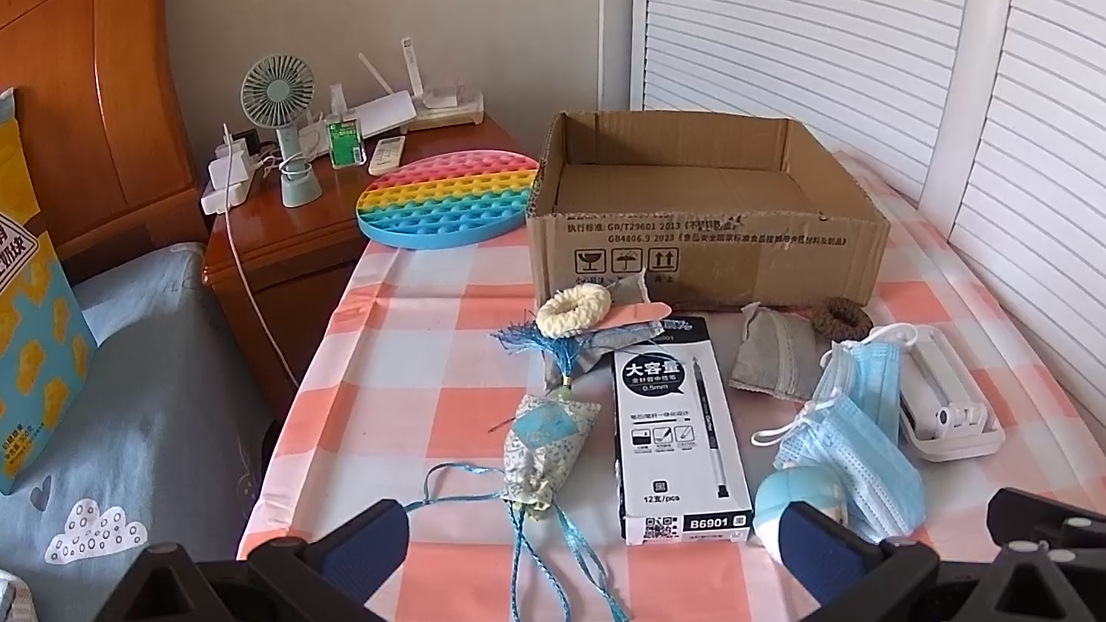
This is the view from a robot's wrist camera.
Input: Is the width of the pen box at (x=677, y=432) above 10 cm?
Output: No.
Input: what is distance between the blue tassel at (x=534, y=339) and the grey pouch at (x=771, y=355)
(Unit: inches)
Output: 5.9 in.
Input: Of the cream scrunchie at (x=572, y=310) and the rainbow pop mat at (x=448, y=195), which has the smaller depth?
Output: The cream scrunchie.
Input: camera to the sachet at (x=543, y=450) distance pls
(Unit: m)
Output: 0.288 m.
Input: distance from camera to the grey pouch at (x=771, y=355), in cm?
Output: 34.5 cm.
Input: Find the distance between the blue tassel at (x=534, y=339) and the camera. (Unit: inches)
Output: 13.9 in.
